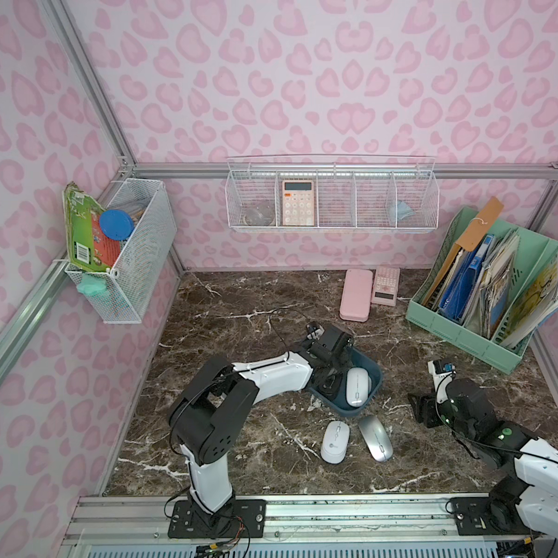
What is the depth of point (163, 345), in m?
1.036
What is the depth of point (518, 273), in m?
1.038
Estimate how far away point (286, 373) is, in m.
0.602
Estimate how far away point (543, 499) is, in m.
0.606
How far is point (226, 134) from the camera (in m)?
0.914
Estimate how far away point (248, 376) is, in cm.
54.1
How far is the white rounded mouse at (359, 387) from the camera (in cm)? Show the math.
Endpoints: (359, 366), (359, 408)
True size: about 11.3 cm
Size in the image = 408 - 366 = 42 px
Focal length: about 350 px
Depth = focal length * true size / size in the image = 350 * 11.3 / 42 = 94.2 cm
